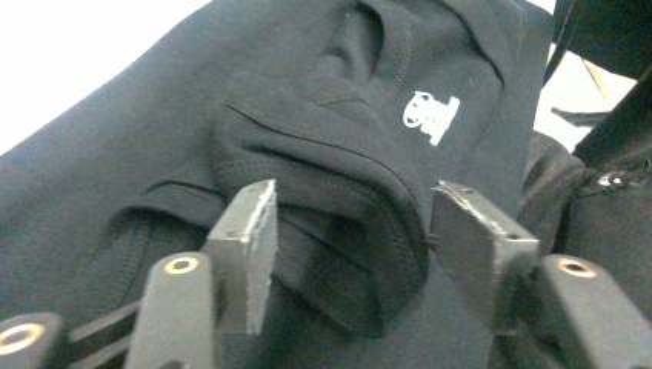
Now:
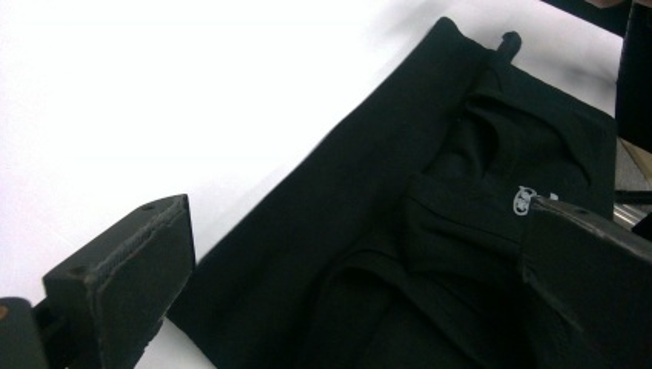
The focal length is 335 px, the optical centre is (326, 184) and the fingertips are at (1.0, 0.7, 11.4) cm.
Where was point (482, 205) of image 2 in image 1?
[335, 111]
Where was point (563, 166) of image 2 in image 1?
[469, 63]
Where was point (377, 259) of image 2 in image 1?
[181, 193]
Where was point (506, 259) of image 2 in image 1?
[362, 181]
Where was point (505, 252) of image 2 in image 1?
[358, 173]
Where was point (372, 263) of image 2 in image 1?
[173, 199]
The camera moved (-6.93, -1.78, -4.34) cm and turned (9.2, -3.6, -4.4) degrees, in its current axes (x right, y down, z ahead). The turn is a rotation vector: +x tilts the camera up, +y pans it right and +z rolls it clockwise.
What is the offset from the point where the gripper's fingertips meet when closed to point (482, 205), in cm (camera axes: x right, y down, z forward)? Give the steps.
Same point in image 1: (335, 111)
Lens distortion: small
Corrected for the turn = (335, 111) rotated by (-9.2, 3.6, 4.4) degrees = (359, 167)
Shift in x = 359 − 482 = -123 px
Pixels from centre = 359 − 326 = 33 px
Depth = (focal length × move right − pixels from centre × move ahead) ÷ shift = (335 × (-6.93) − 33 × (-4.34)) ÷ (-123) = (-2321.55 − (-143.22)) ÷ (-123) = -2178.33 ÷ (-123) = 17.7 cm
Right of the camera = (x − centre x) × depth ÷ focal length = (482 − 326) × 17.7 ÷ 335 = 8.2 cm
Down from the camera = (y − centre y) × depth ÷ focal length = (205 − 184) × 17.7 ÷ 335 = 1.1 cm
From the fingertips = (right, down, depth) − fingertips = (8.2, 1.1, 17.7) − (1.0, 0.7, 11.4) = (7.2, 0.4, 6.3) cm
If I closed now, would that point be between the fingertips? no
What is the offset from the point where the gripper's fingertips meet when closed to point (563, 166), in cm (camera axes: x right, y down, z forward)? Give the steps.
Same point in image 1: (469, 63)
Lens distortion: small
Corrected for the turn = (469, 63) rotated by (-9.2, 3.6, 4.4) degrees = (495, 130)
Shift in x = 495 − 563 = -68 px
Pixels from centre = 495 − 326 = 169 px
Depth = (focal length × move right − pixels from centre × move ahead) ÷ shift = (335 × (-6.93) − 169 × (-4.34)) ÷ (-68) = (-2321.55 − (-733.46)) ÷ (-68) = -1588.09 ÷ (-68) = 23.4 cm
Right of the camera ≈ 16.8 cm
Down from the camera ≈ -1.3 cm
From the fingertips = (right, down, depth) − fingertips = (16.8, -1.3, 23.4) − (1.0, 0.7, 11.4) = (15.8, -2.0, 12.0) cm
If I closed now, would that point be between the fingertips? no
